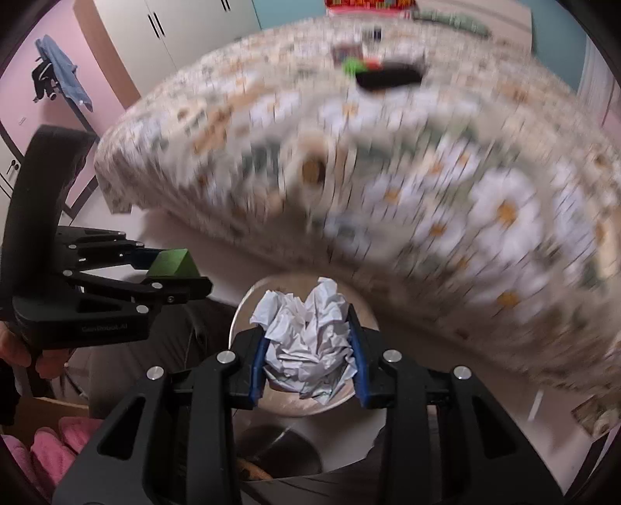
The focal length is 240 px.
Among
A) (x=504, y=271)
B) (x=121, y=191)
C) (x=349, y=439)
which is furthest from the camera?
(x=121, y=191)

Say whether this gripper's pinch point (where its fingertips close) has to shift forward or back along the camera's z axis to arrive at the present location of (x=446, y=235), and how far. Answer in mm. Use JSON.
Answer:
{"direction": "forward", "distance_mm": 40}

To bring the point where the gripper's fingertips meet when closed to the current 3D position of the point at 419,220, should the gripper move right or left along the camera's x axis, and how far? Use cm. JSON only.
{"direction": "right", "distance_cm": 9.1}

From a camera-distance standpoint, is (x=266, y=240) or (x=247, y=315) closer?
(x=266, y=240)

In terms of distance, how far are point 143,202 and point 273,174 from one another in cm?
61.4

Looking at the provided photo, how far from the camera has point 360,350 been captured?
7.7 cm

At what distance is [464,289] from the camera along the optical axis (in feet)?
0.58

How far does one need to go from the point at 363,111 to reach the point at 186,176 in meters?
0.25

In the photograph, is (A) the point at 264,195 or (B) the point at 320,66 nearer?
(A) the point at 264,195

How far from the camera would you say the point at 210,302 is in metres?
0.42

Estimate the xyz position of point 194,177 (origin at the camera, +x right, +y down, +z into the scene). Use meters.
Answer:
(-0.153, -0.104, 0.285)

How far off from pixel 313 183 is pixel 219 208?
0.15m

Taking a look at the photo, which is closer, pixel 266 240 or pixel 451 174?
pixel 451 174

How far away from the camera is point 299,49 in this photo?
0.42 meters

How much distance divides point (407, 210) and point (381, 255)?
0.05m

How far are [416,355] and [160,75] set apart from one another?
2.38m

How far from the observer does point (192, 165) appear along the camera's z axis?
0.28 meters

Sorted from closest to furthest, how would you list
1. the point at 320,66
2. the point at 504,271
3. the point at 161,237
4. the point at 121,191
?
the point at 504,271 < the point at 320,66 < the point at 121,191 < the point at 161,237

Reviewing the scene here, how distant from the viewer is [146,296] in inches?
4.43

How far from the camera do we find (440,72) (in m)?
0.26

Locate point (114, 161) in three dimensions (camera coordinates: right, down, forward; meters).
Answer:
(-0.490, -0.238, 0.420)

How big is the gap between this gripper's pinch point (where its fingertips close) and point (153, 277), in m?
0.10

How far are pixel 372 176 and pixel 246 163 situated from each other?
13.7cm

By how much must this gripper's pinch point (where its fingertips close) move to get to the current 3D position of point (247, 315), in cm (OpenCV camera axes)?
(-11.2, 7.5, 29.2)

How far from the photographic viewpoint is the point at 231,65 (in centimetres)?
46.7

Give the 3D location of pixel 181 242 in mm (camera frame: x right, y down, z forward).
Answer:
(-528, -51, 902)

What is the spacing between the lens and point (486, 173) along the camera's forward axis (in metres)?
0.15
